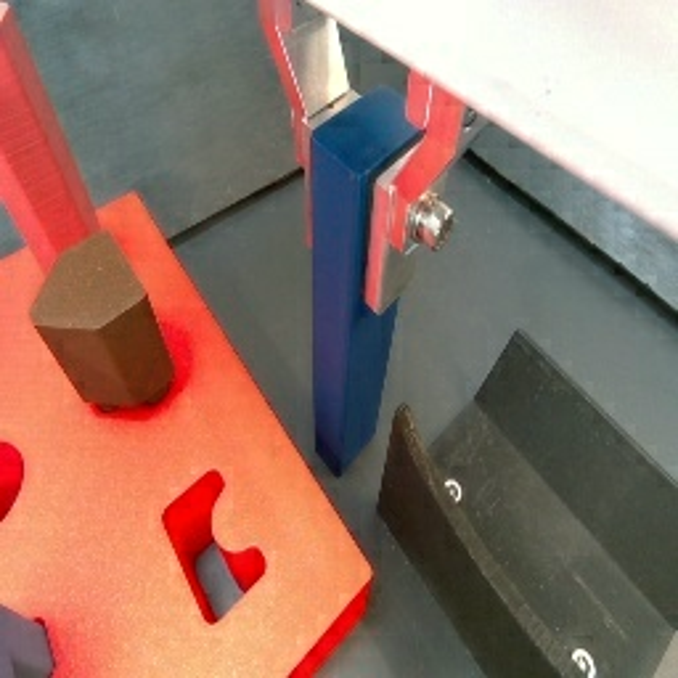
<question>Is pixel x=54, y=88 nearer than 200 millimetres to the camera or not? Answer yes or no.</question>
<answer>no</answer>
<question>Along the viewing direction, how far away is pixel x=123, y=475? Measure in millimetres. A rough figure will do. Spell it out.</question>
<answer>one hundred seventy-seven millimetres</answer>
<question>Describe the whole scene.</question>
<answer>A gripper with red and metal fingers holds a blue rectangular bar upright over a dark grey surface. To the left is an orange-red board with shaped cutouts and a brown hexagonal block standing on it. To the right is a dark, open channel-shaped holder, and a white panel covers the upper right corner.</answer>
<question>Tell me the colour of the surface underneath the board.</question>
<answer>The surface is dark grey.</answer>
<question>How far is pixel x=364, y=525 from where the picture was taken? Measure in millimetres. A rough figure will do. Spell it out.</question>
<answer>two hundred eighteen millimetres</answer>
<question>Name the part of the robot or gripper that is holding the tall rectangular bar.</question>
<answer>The bar is held between the two gripper fingers.</answer>
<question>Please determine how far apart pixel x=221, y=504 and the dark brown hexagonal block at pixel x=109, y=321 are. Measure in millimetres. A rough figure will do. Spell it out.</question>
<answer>sixty-nine millimetres</answer>
